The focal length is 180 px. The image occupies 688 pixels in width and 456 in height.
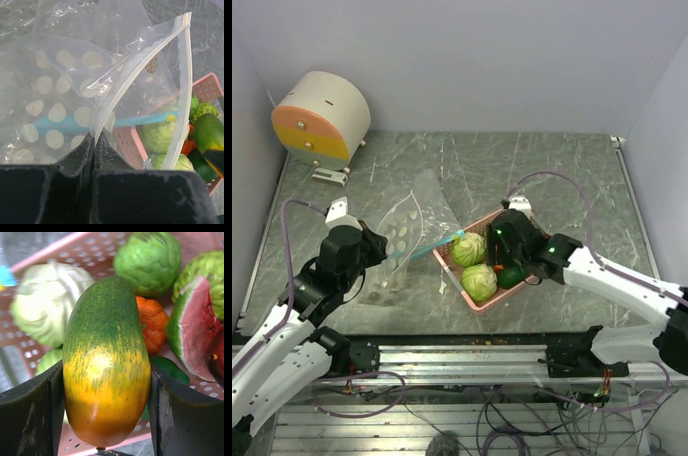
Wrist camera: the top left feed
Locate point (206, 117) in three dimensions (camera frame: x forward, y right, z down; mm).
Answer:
(368, 186, 11)

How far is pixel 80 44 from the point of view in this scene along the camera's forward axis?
360 millimetres

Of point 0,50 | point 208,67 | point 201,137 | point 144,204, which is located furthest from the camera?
point 208,67

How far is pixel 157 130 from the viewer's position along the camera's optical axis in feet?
1.02

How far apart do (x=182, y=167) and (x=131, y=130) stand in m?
0.12

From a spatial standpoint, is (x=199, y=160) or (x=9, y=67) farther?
(x=199, y=160)

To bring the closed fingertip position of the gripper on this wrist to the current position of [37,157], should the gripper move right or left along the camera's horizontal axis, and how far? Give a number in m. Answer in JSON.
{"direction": "left", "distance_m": 0.112}

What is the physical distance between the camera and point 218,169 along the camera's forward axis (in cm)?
29.4

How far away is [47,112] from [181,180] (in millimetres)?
288

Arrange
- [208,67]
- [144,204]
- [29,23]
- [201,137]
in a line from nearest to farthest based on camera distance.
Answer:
[144,204] → [29,23] → [201,137] → [208,67]

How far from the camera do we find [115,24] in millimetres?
418

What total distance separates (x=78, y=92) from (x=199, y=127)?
240 mm

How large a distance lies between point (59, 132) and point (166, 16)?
17.80 inches

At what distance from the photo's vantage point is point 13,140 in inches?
10.73

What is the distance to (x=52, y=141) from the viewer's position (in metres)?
0.29

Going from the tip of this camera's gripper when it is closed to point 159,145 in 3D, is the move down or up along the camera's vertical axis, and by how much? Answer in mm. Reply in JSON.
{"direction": "down", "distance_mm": 38}

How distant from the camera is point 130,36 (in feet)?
1.42

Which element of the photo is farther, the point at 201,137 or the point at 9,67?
the point at 201,137

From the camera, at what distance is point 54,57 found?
0.33m

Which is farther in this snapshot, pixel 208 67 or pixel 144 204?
pixel 208 67

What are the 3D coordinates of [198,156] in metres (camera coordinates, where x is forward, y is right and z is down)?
(0.389, 0.182, 0.094)

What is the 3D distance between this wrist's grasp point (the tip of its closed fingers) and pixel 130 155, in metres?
0.18

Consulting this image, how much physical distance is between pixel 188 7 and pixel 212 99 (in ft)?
1.07

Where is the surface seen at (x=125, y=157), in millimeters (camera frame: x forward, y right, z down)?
(328, 24, 81)

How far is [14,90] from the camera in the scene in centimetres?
28.6

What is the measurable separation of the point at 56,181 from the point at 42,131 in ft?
0.88

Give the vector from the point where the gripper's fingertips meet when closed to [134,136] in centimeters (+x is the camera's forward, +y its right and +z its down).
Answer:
(14.2, 4.0, 1.9)
